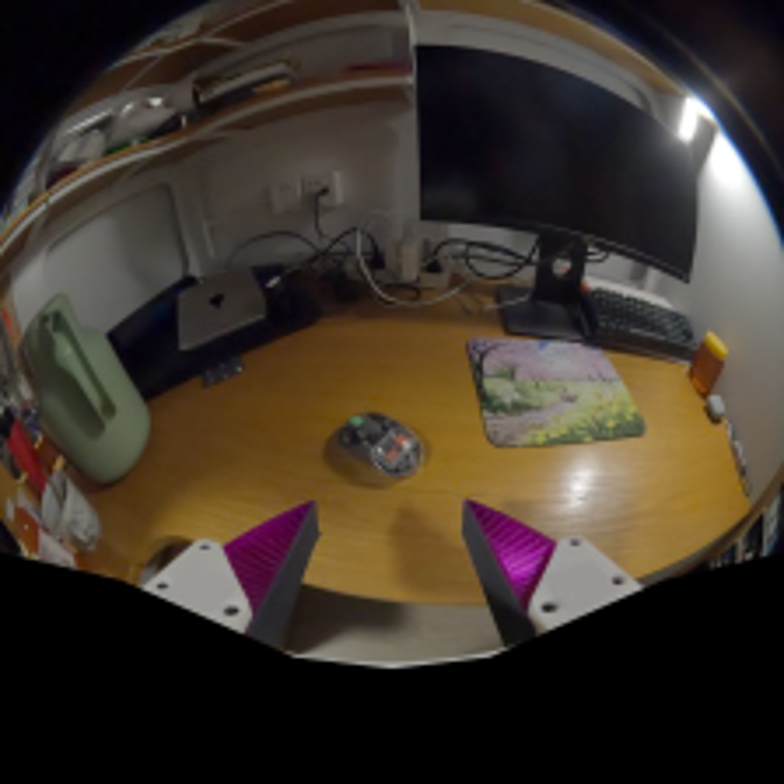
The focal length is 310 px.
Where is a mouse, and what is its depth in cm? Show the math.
Position in the image: (376, 439)
Opposite edges: (348, 423), (418, 463)
Apparent size = √((418 − 348)² + (463 − 423)²) = 81 px
True size ≈ 8.8 cm
Depth = focal length × true size / apparent size = 310 × 8.8 / 81 = 33.7 cm
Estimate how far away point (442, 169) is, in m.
0.351
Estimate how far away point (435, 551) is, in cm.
25.7
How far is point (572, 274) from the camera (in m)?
0.510
